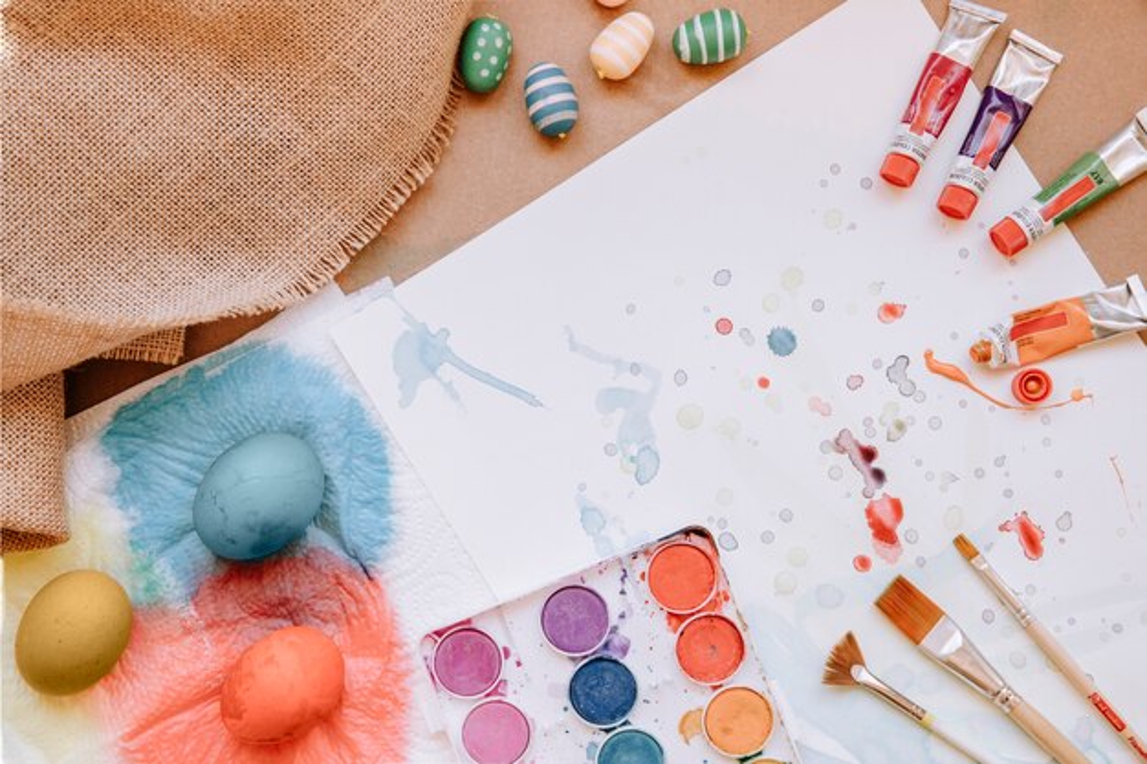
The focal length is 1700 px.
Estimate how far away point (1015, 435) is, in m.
0.722
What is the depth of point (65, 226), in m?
0.684
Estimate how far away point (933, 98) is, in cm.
72.3
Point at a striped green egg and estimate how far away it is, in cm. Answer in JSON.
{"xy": [710, 37], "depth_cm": 71.6}
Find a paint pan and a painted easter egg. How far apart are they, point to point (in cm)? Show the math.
Paint pan: pixel (682, 578), depth ≈ 70.6 cm
Painted easter egg: pixel (259, 497), depth ≈ 67.6 cm
Difference across the image ≈ 17.4 cm
Depth difference = 70.6 − 67.6 = 3.0 cm
Total distance = √(difference across the image² + depth difference²) = √(17.4² + 3.0²) = 17.7 cm
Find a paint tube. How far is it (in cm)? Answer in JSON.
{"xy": [997, 121], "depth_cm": 72.2}
